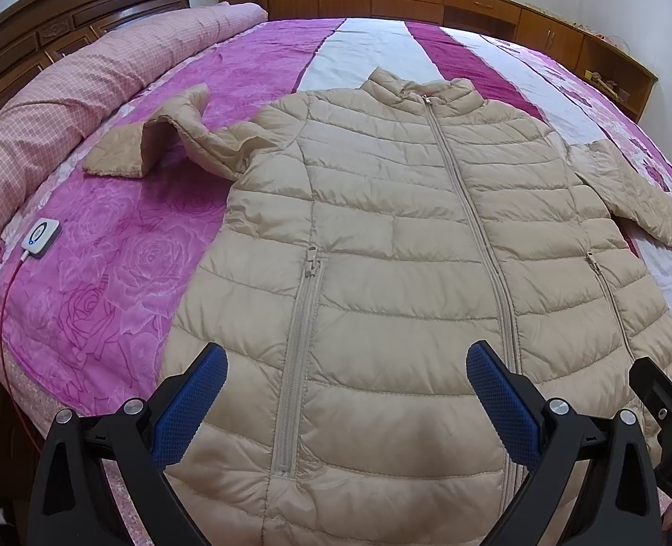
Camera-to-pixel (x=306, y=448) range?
136 millimetres

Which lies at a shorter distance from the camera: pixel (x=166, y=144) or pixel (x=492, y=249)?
Pixel (x=492, y=249)

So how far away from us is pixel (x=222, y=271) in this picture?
196 millimetres

